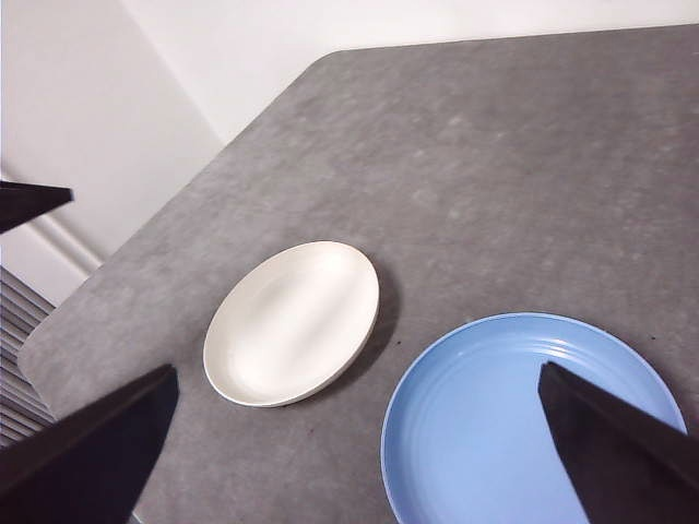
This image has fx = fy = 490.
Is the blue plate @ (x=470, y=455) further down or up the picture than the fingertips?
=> In the picture, the blue plate @ (x=470, y=455) appears further down.
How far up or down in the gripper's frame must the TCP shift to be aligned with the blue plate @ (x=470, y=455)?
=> In the tool frame, the vertical correction needed to align with the blue plate @ (x=470, y=455) is 190 mm down.
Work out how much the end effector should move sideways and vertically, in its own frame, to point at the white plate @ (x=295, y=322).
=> Aligning the claw with the white plate @ (x=295, y=322) in the gripper frame takes 67 mm left and 179 mm down.
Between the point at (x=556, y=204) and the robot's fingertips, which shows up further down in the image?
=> In the image, the robot's fingertips appear further down.
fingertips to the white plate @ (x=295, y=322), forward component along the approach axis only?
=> Depth-wise, along the approach, the white plate @ (x=295, y=322) lies in front of the fingers by 359 mm.
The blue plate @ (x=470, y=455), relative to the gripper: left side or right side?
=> Relative to my fingers, the blue plate @ (x=470, y=455) is on my right.
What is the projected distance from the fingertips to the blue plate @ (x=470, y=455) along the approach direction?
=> To be level with the blue plate @ (x=470, y=455), the gripper must still advance 179 mm.
